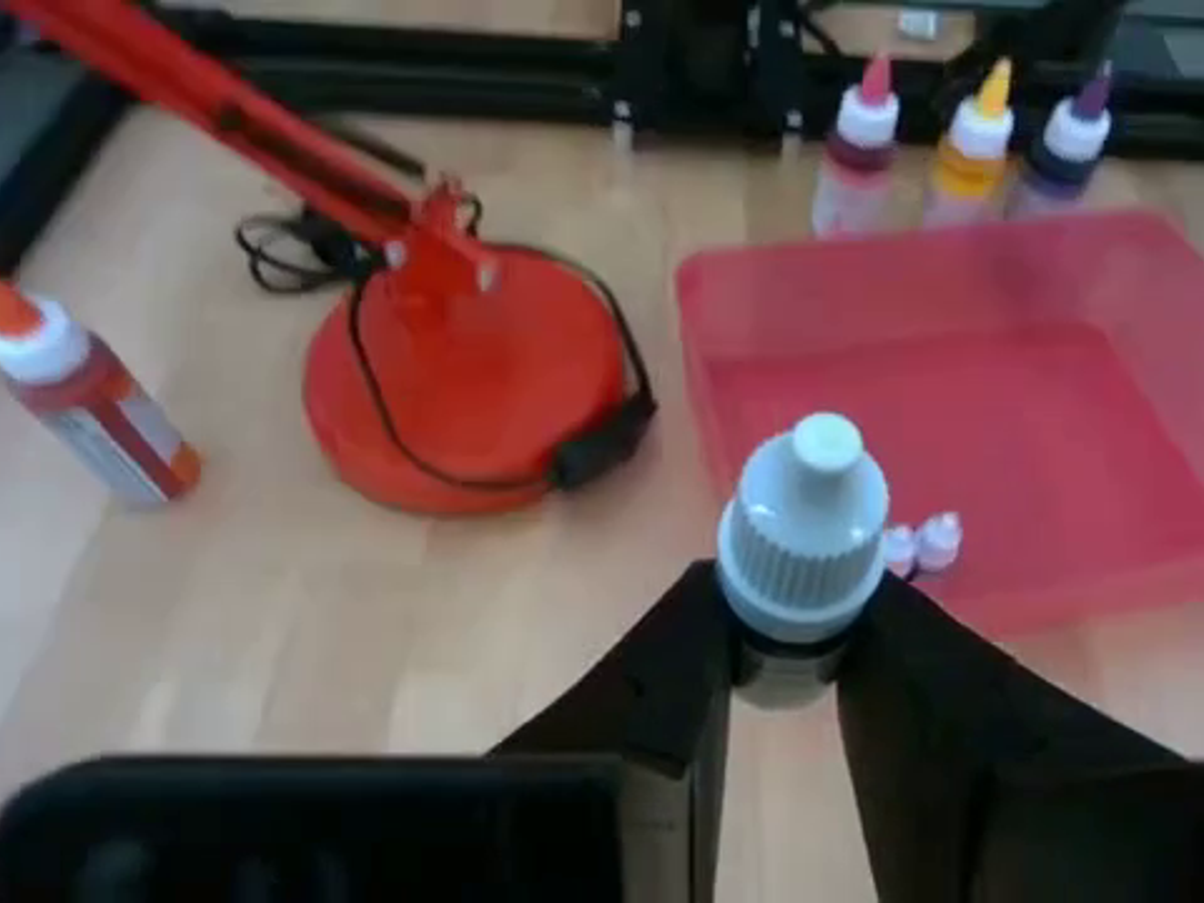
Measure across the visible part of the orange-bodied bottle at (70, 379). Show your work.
Real size ≈ 3.5 cm
Edges: (36, 414), (107, 343)
Size in pixels = sqrt((107 - 36)^2 + (414 - 343)^2) = 100 px
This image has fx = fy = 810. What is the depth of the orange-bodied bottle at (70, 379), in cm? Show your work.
Depth = focal length * real size / size in pixels = 810 * 3.5 / 100 = 28.4 cm
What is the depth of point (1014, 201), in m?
0.431
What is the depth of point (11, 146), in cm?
44.7
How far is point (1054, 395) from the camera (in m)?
0.418
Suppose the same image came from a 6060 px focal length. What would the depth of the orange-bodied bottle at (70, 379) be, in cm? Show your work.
Depth = focal length * real size / size in pixels = 6060 * 3.5 / 100 = 212.1 cm
